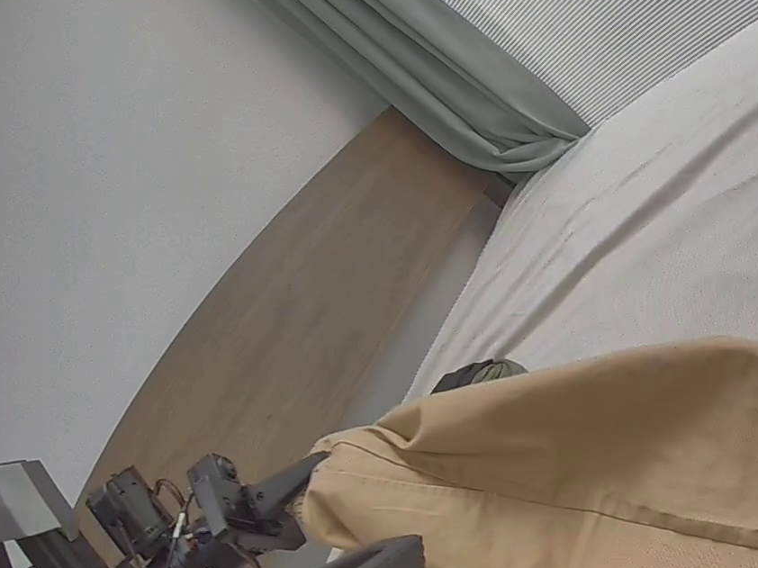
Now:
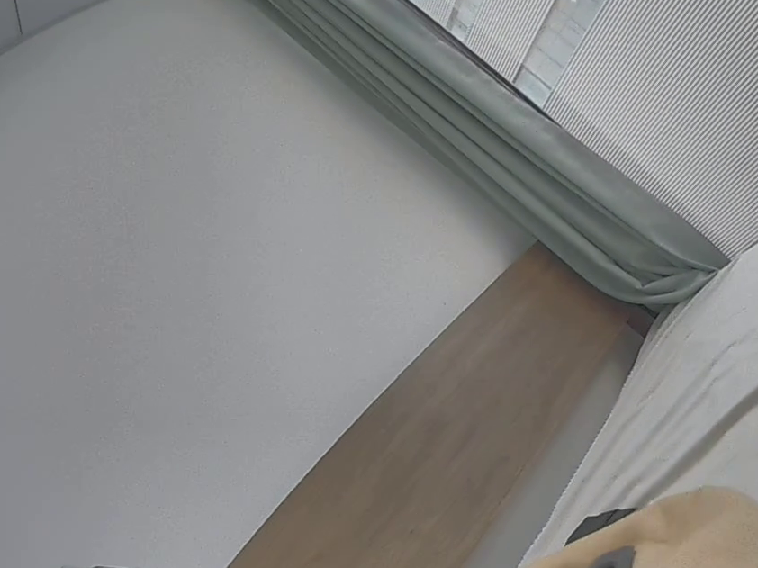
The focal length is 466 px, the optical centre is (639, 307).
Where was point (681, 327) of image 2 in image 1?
[540, 193]
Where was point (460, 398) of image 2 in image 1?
[309, 272]
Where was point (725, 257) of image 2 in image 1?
[586, 126]
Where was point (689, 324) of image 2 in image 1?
[547, 189]
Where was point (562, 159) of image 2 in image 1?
[418, 16]
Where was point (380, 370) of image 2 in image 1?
[222, 248]
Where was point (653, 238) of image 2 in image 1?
[512, 102]
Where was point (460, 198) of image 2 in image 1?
[306, 60]
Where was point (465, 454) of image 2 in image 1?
[319, 330]
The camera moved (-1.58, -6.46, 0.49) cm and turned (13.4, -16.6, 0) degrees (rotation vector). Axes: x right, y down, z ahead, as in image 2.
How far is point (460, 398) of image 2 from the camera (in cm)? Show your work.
Match in image 1: (309, 272)
Lens distortion: too large to triangulate
Depth by eye ≈ 111.1 cm
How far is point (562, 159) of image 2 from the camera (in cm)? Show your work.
Match in image 1: (418, 16)
Lens distortion: too large to triangulate
Depth by eye ≈ 131.7 cm
